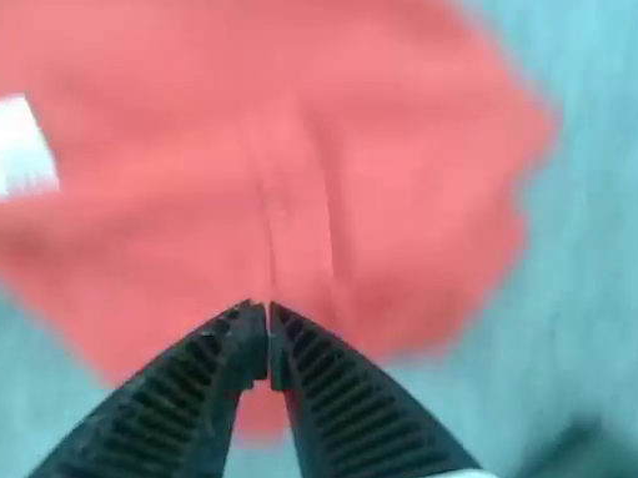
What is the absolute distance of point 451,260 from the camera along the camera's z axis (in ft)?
0.647

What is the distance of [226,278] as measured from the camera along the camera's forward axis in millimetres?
181

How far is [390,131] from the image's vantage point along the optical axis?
182mm

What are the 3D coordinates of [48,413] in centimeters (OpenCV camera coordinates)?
(-9.3, 6.0, 19.3)

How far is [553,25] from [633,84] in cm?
3.4

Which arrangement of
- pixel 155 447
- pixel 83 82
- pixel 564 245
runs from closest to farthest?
1. pixel 155 447
2. pixel 83 82
3. pixel 564 245

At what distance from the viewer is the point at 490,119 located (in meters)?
0.185

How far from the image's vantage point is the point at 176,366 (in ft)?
0.350

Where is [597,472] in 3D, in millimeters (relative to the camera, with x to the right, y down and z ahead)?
(106, 89, 221)

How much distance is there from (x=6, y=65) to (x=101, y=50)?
0.025m

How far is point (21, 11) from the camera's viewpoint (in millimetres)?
150

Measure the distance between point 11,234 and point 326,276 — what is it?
0.319 feet

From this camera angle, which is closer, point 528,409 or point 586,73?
point 586,73

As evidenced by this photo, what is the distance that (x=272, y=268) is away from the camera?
0.186 m

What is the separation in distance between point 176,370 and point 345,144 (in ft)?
0.329

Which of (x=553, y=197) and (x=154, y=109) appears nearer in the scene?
(x=154, y=109)

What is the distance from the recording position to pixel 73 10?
0.504 ft
